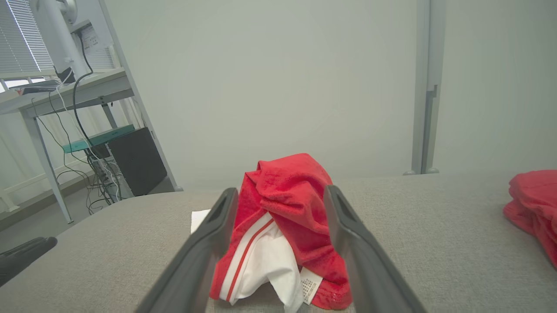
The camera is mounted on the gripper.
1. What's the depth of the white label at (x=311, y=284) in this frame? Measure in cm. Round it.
Around 23 cm.
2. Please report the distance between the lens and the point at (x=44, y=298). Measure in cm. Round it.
Around 30 cm.
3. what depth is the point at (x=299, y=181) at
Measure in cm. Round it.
Around 22 cm.
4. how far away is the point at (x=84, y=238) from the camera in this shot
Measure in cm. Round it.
Around 44 cm.
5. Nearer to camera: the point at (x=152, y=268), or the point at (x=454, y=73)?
The point at (x=152, y=268).
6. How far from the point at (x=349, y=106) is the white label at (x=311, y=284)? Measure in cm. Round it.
Around 58 cm.
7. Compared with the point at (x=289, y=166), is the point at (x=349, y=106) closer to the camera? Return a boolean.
False
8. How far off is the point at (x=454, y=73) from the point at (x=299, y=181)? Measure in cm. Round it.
Around 63 cm.
